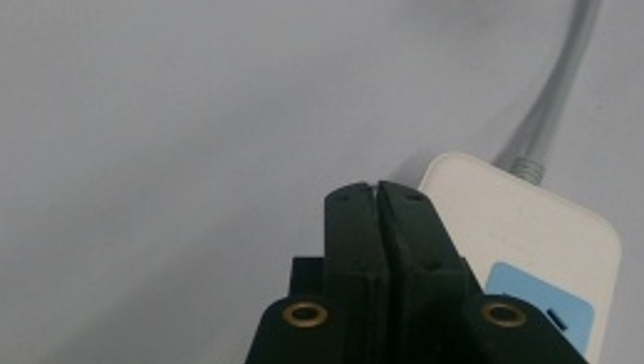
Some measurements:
measured depth of the strip at pixel (543,256) (millimeters) = 175
front-most of the surface at (130,350), the surface at (246,206) = surface at (130,350)
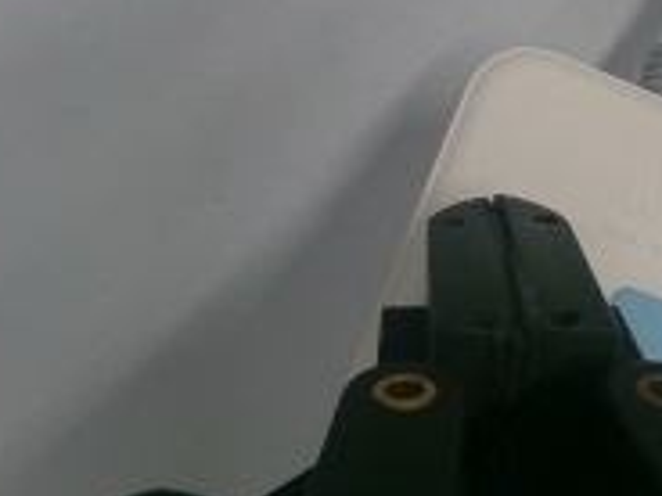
measured depth of the surface at (325,318) (millimeters) = 142
front-most of the surface at (62,372), the surface at (566,436) = surface at (566,436)
